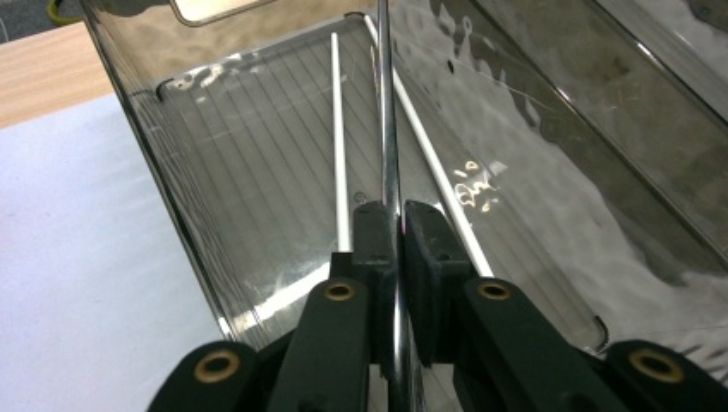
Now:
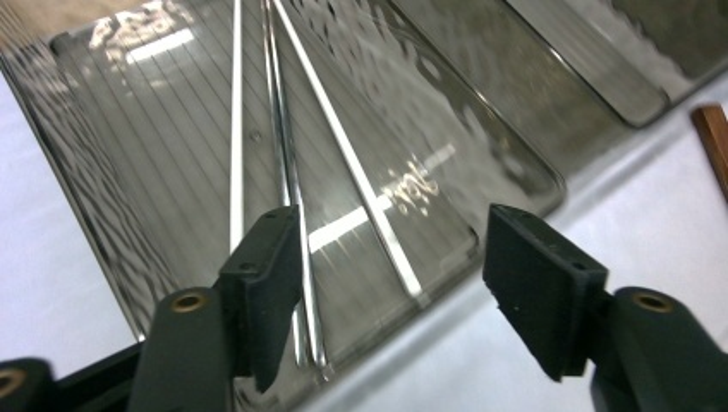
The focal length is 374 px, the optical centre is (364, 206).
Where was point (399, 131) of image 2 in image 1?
[513, 198]
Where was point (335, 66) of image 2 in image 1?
[442, 120]
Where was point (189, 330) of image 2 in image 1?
on the gripper
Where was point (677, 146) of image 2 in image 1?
out of view
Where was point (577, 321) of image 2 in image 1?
on the gripper
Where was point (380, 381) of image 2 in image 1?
out of view
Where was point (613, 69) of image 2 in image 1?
out of view
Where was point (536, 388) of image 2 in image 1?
out of view
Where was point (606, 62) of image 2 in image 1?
out of view
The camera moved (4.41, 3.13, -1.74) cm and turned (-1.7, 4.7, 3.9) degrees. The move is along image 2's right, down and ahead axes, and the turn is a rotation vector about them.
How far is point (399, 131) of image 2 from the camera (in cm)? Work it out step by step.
In image 1: (513, 198)
Lens distortion: small
With the camera's turn undone = (513, 198) rotated by (1.7, -4.7, -3.9) degrees = (477, 178)
Parallax in x = 477 − 399 = 78 px
Pixels from centre = 477 − 364 = 113 px
Depth = (focal length × move right − pixels from centre × move ahead) ÷ parallax = (374 × 4.41 − 113 × (-1.74)) ÷ 78 = (1649.34 − (-196.62)) ÷ 78 = 1845.96 ÷ 78 = 23.7 cm
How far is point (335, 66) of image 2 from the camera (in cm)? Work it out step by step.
In image 1: (442, 120)
Lens distortion: small
With the camera's turn undone = (442, 120) rotated by (1.7, -4.7, -3.9) degrees = (405, 105)
Parallax in x = 405 − 335 = 70 px
Pixels from centre = 405 − 364 = 41 px
Depth = (focal length × move right − pixels from centre × move ahead) ÷ parallax = (374 × 4.41 − 41 × (-1.74)) ÷ 70 = (1649.34 − (-71.34)) ÷ 70 = 1720.68 ÷ 70 = 24.6 cm
